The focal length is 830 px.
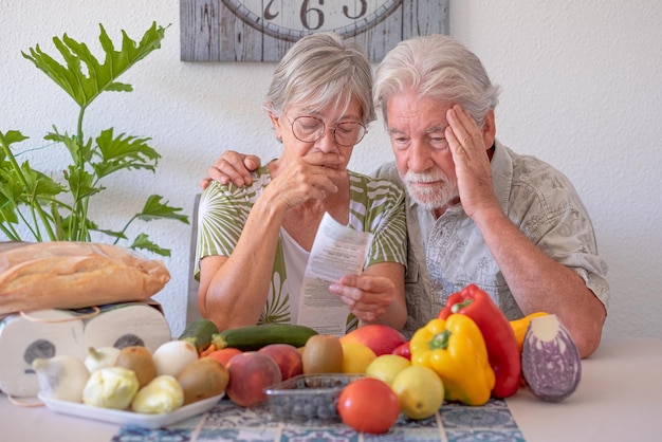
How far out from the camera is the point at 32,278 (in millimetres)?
1252

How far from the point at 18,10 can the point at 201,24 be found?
59cm

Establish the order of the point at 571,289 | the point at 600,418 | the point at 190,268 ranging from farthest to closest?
the point at 190,268 > the point at 571,289 > the point at 600,418

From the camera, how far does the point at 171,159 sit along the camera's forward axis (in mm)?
2611

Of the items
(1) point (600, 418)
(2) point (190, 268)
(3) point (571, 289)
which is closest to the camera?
(1) point (600, 418)

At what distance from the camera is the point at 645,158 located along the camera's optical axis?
2551 millimetres

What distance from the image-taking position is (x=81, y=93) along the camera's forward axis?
2.34 m

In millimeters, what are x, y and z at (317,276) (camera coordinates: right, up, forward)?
(-27, -115, 1720)

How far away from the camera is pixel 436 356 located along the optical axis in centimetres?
117

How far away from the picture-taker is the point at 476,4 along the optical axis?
2521mm

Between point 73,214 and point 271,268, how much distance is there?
0.91 m

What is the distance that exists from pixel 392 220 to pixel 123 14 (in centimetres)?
121

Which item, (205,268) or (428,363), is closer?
(428,363)

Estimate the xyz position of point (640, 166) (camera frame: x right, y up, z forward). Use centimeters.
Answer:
(95, 17, 255)

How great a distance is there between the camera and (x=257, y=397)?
3.86ft

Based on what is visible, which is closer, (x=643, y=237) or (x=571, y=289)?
(x=571, y=289)

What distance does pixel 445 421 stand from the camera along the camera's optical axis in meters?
1.15

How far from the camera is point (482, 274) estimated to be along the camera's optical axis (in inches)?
72.3

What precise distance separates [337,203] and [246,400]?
32.5 inches

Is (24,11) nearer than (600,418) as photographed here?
No

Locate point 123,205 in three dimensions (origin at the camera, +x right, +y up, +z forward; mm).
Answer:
(-661, 49, 2635)

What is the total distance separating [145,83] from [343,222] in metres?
1.01

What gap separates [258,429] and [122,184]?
5.49ft
